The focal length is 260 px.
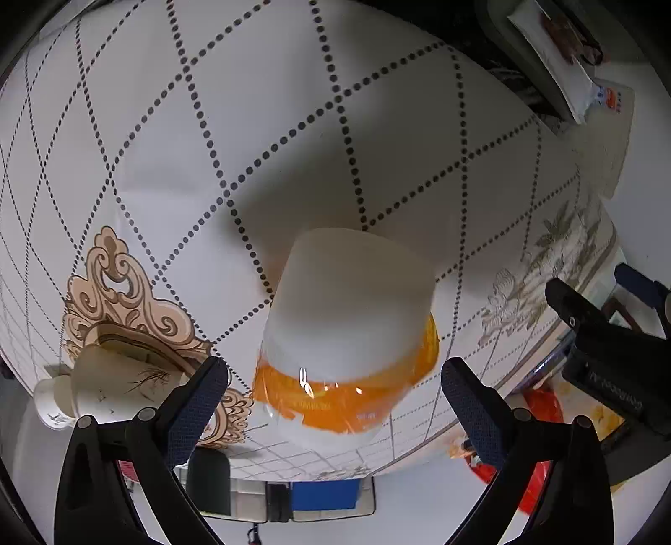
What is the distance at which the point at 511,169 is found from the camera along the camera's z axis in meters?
0.117

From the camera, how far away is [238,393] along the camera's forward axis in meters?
0.211

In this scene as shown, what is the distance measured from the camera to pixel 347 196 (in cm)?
12.2

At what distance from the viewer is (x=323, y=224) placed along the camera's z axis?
12.9 cm

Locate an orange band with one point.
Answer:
(328, 405)

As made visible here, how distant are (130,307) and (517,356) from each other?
394 mm

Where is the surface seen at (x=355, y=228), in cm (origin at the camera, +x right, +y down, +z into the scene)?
(1.1, -2.9, 13.2)

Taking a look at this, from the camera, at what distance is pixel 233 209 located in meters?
0.117

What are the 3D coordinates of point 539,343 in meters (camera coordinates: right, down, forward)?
(0.264, 0.076, 0.246)

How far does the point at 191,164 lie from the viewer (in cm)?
10.0

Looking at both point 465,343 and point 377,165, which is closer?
point 377,165

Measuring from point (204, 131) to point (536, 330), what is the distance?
0.342 m

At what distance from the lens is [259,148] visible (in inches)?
4.01

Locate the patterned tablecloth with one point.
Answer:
(252, 126)

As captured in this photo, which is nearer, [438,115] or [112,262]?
[438,115]

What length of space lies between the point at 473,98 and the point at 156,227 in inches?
7.16

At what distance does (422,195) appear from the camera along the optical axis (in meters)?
0.125

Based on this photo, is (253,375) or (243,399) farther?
(243,399)

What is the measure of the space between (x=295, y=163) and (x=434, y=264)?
3.97 inches

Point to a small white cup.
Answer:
[101,386]
